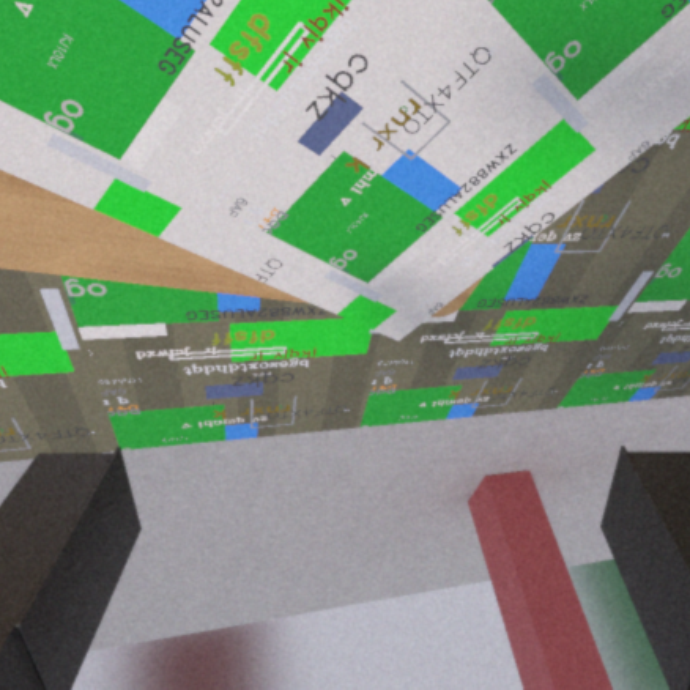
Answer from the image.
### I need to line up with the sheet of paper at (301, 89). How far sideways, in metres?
left by 0.026 metres

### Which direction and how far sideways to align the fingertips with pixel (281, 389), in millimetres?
left by 60 millimetres

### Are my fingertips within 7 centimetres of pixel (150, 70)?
no

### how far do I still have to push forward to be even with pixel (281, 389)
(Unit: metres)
0.222 metres

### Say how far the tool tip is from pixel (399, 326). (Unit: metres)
0.230 metres

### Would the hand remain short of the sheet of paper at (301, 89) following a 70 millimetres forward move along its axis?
yes

